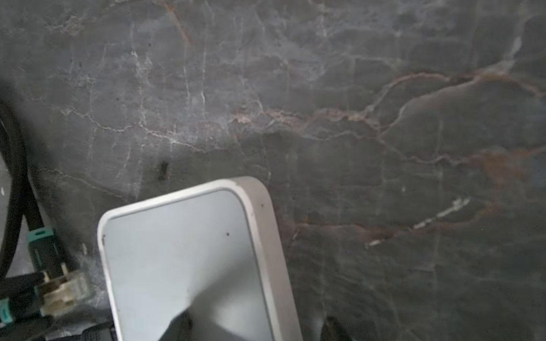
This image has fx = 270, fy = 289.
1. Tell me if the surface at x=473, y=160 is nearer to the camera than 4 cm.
no
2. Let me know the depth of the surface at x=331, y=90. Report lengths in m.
The estimated depth of the surface at x=331, y=90 from the camera is 0.099 m.
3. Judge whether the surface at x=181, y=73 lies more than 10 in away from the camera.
no
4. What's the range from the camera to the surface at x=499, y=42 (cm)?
The distance from the camera to the surface at x=499, y=42 is 8.6 cm.
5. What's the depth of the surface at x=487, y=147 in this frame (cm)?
The surface at x=487, y=147 is at a depth of 8.7 cm.
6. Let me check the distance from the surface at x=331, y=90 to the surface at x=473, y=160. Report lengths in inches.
Measured point to point, the surface at x=331, y=90 and the surface at x=473, y=160 are 2.0 in apart.
